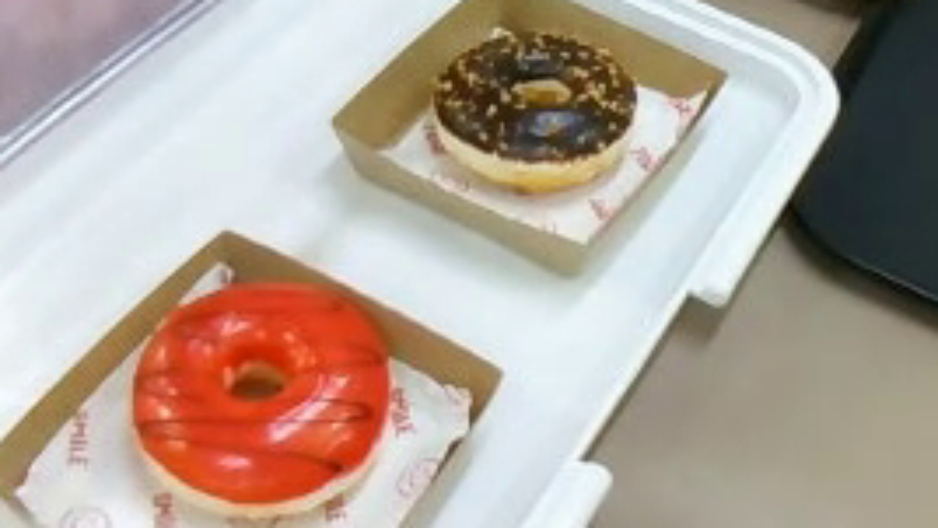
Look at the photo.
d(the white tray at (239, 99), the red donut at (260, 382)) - 19.3 centimetres.
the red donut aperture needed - 8.9 centimetres.
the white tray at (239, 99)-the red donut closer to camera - The red donut.
